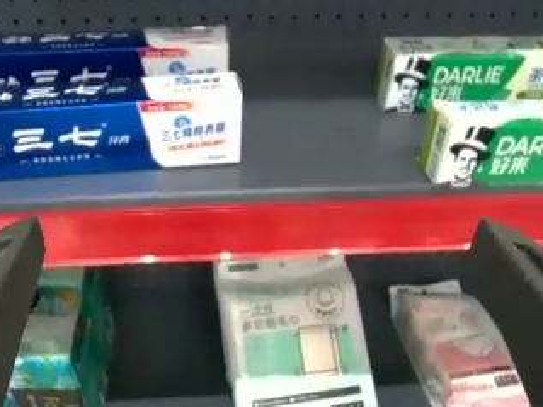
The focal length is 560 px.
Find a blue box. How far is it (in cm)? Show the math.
Position in the image: (130, 123)
Edge pixels: (71, 84), (76, 173)
Size in the image = √((76 - 71)² + (173 - 84)²) = 89 px
Real size ≈ 6.2 cm
Depth = focal length · real size / size in the image = 560 · 6.2 / 89 = 39.0 cm
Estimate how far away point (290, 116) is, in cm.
47.3
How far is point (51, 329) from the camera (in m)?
0.563
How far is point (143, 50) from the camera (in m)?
0.443
